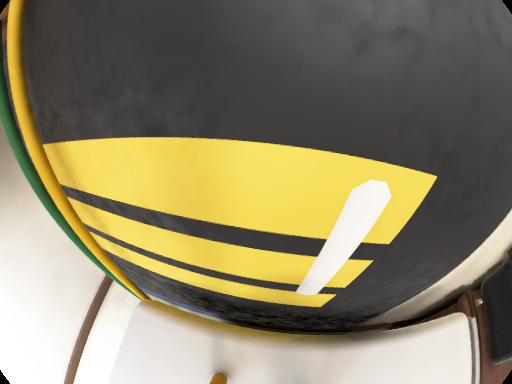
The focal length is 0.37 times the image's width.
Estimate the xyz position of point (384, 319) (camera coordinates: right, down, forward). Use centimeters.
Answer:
(83.5, 82.9, 81.8)

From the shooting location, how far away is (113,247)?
386 millimetres

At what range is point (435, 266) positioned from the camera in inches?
7.81

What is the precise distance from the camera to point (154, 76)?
0.336 feet

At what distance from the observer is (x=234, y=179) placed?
154 millimetres

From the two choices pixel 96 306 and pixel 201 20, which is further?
pixel 96 306

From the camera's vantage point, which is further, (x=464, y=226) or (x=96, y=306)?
(x=96, y=306)

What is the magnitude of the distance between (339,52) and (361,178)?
0.092 metres

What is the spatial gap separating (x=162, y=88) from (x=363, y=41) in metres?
0.133

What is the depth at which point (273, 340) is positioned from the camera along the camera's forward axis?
0.315 meters

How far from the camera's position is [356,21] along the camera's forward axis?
6.1cm

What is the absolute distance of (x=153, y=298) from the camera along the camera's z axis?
1.141 m

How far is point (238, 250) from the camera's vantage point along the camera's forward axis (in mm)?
232

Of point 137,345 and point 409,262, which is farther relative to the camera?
point 137,345

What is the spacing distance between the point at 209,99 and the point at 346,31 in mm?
95

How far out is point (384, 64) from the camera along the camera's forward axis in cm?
7.3

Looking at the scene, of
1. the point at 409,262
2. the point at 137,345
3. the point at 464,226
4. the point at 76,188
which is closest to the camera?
the point at 464,226

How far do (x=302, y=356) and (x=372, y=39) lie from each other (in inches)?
18.91

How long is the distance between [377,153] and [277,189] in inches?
3.29

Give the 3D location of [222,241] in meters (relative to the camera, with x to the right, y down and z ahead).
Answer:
(-0.041, 0.061, 0.224)

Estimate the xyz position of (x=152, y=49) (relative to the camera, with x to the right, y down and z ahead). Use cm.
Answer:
(-7.1, -9.7, 8.8)

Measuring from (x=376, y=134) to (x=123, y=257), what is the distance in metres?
0.600

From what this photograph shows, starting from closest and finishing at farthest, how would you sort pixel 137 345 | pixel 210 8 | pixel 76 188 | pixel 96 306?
pixel 210 8 → pixel 76 188 → pixel 137 345 → pixel 96 306
